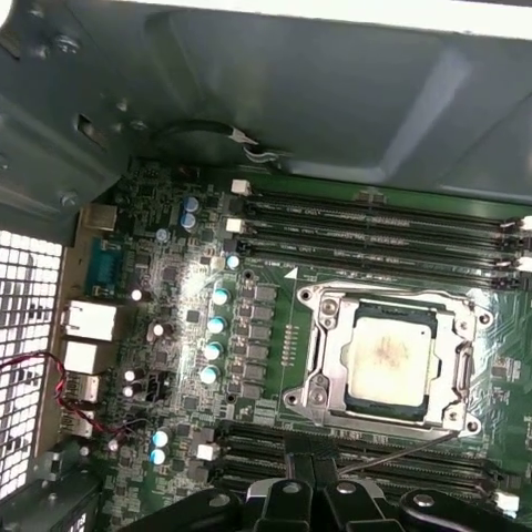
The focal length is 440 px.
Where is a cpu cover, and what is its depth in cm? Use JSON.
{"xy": [324, 353], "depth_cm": 22.7}
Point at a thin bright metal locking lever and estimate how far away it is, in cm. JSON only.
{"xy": [396, 454], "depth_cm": 22.1}
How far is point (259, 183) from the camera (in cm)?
23.9
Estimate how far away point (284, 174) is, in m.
0.24
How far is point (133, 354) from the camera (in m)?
0.24
